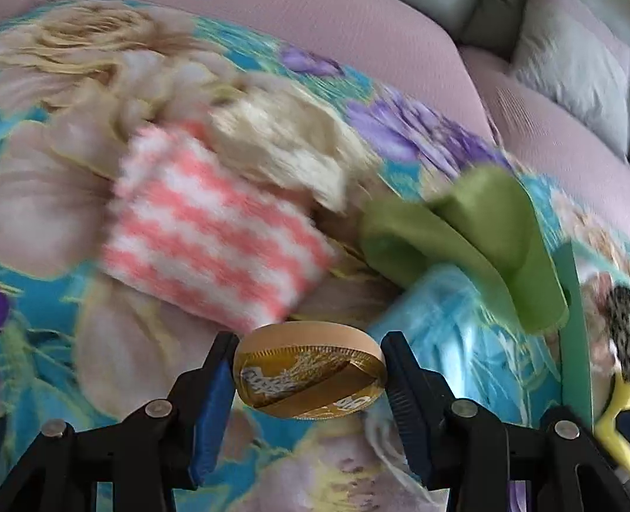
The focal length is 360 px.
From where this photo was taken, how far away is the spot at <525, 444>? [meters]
0.065 m, roughly.

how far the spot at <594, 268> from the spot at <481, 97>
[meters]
I get 0.409 m.

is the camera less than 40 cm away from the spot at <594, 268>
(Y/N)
Y

